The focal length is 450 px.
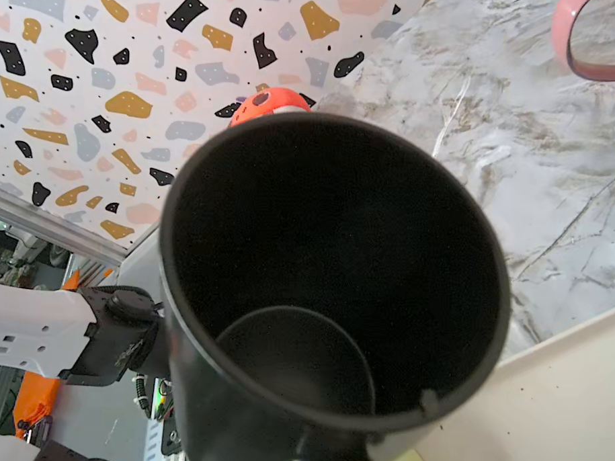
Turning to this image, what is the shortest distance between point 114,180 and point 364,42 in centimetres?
44.8

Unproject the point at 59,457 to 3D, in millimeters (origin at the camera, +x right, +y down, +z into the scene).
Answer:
(-145, 126, 272)

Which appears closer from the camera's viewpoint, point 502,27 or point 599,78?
point 599,78

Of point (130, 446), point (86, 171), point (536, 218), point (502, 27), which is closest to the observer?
point (536, 218)

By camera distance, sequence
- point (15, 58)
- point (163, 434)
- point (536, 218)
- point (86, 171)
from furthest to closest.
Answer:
point (86, 171) > point (15, 58) > point (163, 434) > point (536, 218)

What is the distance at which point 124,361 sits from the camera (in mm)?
479

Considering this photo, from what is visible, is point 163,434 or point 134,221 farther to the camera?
point 134,221

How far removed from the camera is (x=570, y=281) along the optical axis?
285 mm

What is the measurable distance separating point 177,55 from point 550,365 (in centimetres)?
57.1

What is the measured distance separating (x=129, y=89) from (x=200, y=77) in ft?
0.33

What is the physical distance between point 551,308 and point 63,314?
404mm

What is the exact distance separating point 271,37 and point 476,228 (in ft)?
1.88

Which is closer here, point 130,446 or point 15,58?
point 130,446

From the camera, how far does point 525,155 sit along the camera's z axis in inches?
13.78

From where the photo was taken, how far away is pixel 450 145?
1.349 ft

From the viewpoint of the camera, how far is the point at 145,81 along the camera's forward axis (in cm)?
65.4

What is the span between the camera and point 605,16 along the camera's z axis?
35.2 centimetres

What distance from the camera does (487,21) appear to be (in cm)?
44.7

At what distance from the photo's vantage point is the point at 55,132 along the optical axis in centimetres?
69.8

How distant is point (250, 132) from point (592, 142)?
0.992ft

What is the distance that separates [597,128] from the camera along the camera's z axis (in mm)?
318

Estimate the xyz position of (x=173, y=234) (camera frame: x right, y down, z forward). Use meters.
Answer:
(-0.025, 0.001, 0.087)

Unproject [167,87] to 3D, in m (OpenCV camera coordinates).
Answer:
(-0.196, -0.188, 0.661)
